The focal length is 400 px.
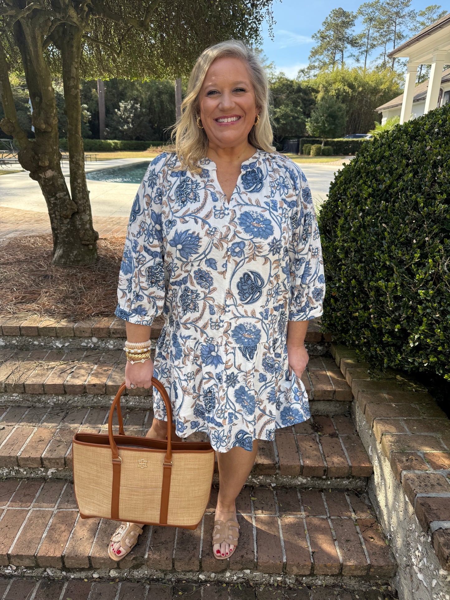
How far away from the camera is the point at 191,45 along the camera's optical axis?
429cm

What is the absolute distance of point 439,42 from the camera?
37.5ft

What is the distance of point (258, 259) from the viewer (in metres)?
1.34

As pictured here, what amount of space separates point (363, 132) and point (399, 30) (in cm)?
2066

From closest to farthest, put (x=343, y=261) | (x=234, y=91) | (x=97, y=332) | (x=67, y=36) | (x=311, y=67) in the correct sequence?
(x=234, y=91) < (x=343, y=261) < (x=97, y=332) < (x=67, y=36) < (x=311, y=67)

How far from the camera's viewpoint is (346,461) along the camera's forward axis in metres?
2.08

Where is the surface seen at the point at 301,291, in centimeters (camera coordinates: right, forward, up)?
(29, 153, 3)

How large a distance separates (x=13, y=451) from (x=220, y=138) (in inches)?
74.7

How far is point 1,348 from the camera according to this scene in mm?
2803

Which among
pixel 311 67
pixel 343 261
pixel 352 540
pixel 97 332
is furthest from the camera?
pixel 311 67

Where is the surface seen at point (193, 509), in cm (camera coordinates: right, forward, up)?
(-12, 155, -81)

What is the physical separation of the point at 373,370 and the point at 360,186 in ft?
3.48

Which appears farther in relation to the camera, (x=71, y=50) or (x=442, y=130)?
(x=71, y=50)

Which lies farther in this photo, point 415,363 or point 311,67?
point 311,67

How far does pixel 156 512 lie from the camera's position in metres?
1.53

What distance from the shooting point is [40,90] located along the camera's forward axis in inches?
129

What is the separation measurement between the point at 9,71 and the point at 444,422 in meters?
4.52

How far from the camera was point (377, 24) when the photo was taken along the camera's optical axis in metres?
50.2

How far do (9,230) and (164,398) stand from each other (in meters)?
4.88

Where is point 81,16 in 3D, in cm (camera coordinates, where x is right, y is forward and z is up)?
(-114, 317, 225)

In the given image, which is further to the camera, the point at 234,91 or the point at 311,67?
the point at 311,67

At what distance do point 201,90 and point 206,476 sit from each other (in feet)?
4.55

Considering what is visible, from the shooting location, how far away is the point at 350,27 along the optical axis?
5112cm
